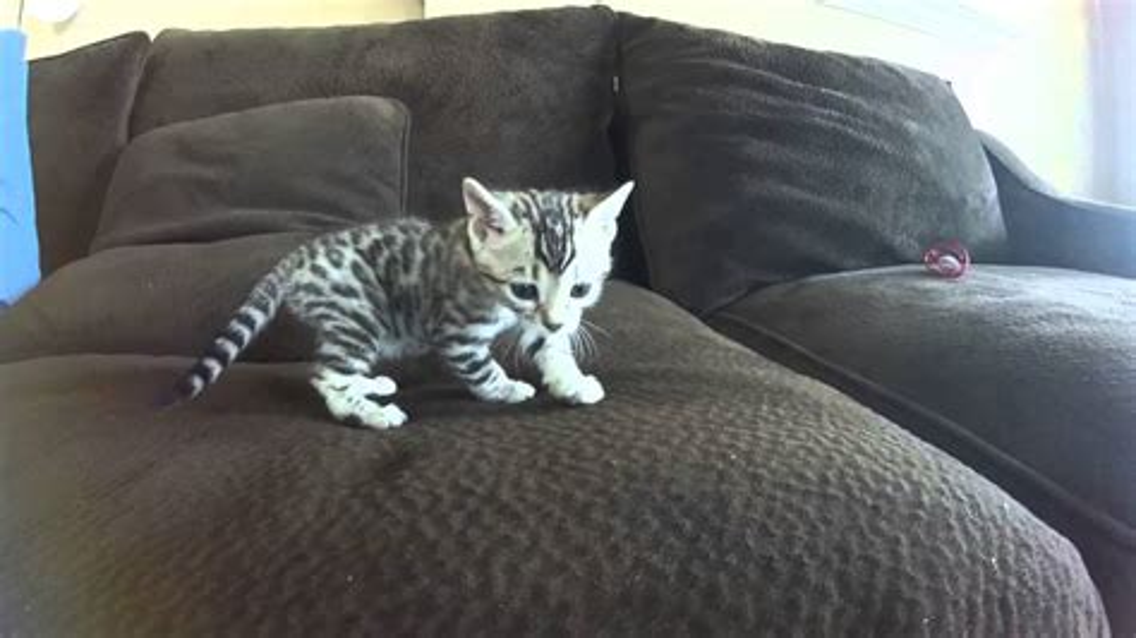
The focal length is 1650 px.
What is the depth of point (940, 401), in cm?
187.8
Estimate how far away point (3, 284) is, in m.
2.438
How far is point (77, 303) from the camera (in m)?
2.199
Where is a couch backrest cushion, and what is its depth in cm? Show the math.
Location: (789, 164)
Edges: (631, 135), (995, 193)
Apparent size = √((995 − 631)² + (193 − 135)²) = 369 px
Physical size ≈ 58.0 cm
Distance from the camera = focal length × physical size ÷ apparent size = 1650 × 58.0 ÷ 369 = 259.3 cm
